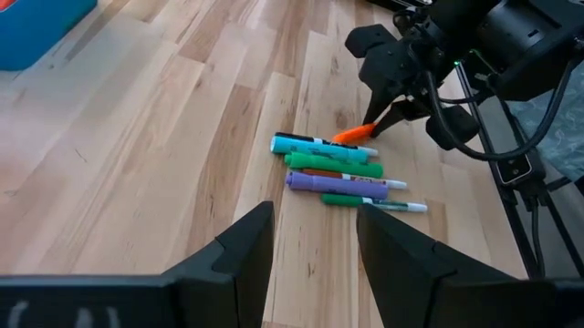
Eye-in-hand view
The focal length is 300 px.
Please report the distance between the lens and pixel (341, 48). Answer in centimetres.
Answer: 51.7 cm
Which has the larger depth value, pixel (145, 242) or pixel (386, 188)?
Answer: Pixel (386, 188)
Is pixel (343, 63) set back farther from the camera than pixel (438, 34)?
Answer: Yes
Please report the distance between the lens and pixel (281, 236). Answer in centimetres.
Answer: 29.2 cm
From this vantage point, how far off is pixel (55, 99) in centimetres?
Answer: 30.0 cm
